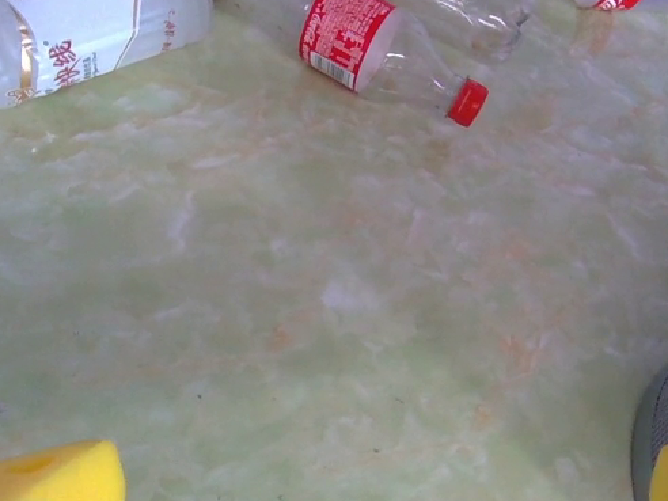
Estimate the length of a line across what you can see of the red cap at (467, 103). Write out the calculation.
True size ≈ 2.8 cm
Opposite edges: (459, 122), (478, 83)
Size in the image = sqrt((478 - 459)^2 + (122 - 83)^2) = 43 px
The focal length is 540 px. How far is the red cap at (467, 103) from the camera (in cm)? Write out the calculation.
Depth = focal length * true size / size in the image = 540 * 2.8 / 43 = 35.2 cm
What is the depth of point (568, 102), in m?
0.455
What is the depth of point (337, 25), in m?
0.344
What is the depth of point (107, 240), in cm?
29.1
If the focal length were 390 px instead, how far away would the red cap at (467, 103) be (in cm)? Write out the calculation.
Depth = focal length * true size / size in the image = 390 * 2.8 / 43 = 25.4 cm
